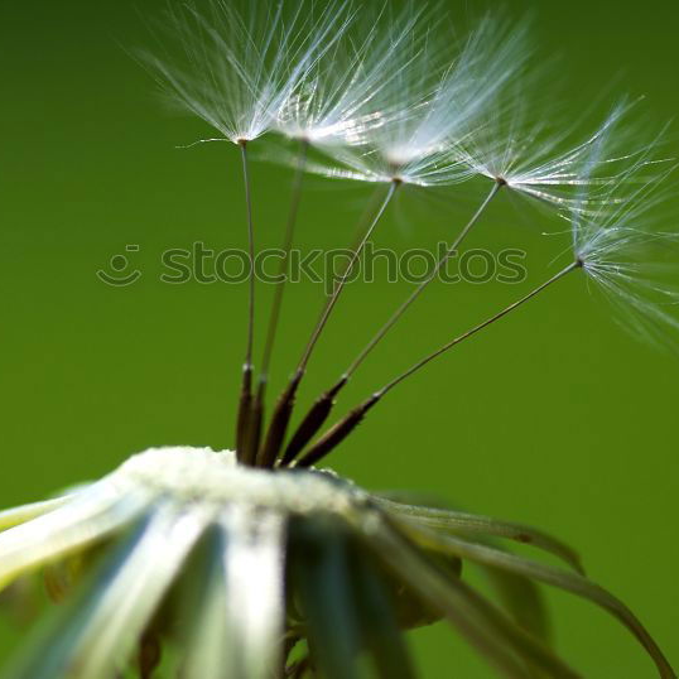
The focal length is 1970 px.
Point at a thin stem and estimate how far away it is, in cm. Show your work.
Location: (246, 367)
Edges: (244, 140), (249, 463)
Size in the image = √((249 - 244)² + (463 - 140)²) = 323 px
True size ≈ 1.1 cm
Depth = focal length · true size / size in the image = 1970 · 1.1 / 323 = 6.7 cm
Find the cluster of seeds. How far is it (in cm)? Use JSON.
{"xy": [418, 136], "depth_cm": 7.6}
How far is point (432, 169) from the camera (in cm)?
7.7
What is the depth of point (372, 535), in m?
0.064
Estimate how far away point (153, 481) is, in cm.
6.6
